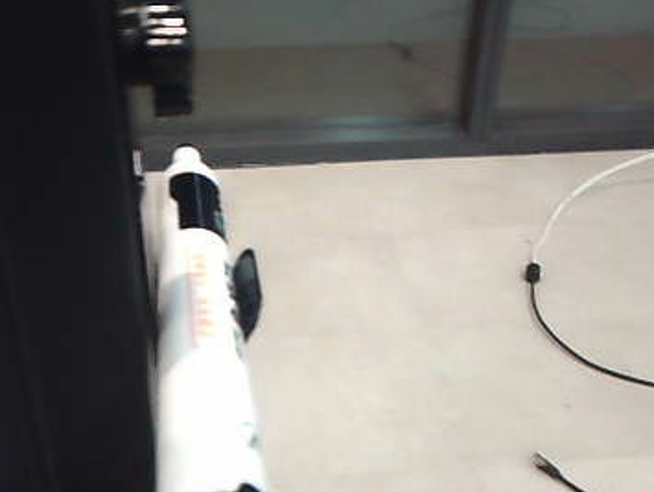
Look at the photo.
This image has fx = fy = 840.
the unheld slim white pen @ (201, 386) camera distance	126 mm.
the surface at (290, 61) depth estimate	1790 mm.
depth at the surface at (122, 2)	118 mm.
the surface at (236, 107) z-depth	1831 mm.
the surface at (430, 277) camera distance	1569 mm.
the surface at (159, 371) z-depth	135 mm.
